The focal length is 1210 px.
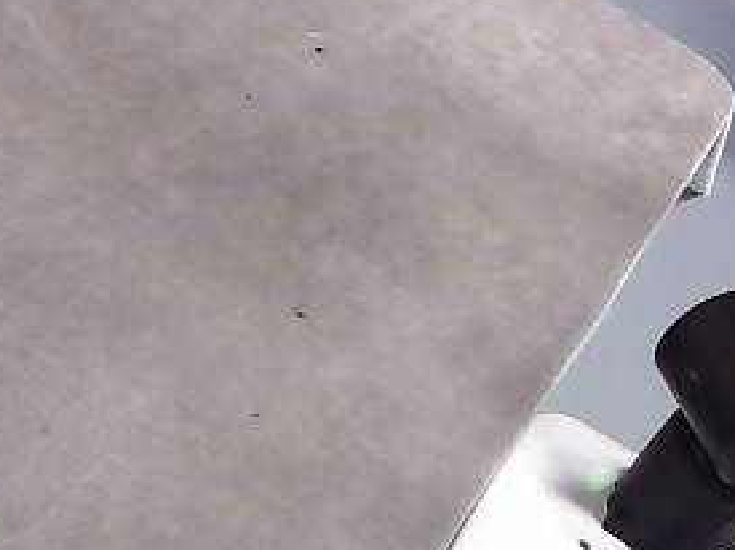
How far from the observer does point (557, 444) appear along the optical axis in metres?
0.638

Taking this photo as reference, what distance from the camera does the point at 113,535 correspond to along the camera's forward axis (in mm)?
497

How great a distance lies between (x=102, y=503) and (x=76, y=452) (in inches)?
1.13

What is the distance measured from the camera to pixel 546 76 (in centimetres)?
92.4

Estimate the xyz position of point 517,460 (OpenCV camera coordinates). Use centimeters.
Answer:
(7.5, 9.4, 62.0)

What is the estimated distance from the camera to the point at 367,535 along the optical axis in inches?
21.64

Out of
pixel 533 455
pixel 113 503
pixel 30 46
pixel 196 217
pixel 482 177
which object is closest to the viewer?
pixel 113 503

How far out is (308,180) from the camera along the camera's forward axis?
0.731m

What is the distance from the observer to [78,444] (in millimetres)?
523

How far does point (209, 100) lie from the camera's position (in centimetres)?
75.2

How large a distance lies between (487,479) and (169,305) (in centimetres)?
18.0

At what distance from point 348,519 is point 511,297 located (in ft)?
0.699

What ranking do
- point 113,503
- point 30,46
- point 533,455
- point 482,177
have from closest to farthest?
1. point 113,503
2. point 533,455
3. point 30,46
4. point 482,177

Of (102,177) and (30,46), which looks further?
(30,46)

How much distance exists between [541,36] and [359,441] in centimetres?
47.6

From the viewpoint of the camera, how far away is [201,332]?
0.605 metres

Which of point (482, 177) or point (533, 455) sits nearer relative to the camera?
point (533, 455)

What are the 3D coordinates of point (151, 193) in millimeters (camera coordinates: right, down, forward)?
(-119, -46, 668)

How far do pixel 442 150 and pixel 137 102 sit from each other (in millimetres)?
201

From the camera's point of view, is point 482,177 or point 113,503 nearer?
point 113,503

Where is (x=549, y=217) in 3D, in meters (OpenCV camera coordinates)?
(0.112, -0.035, 0.791)

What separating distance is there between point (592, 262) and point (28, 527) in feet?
1.358

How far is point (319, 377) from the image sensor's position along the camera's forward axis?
0.613 m
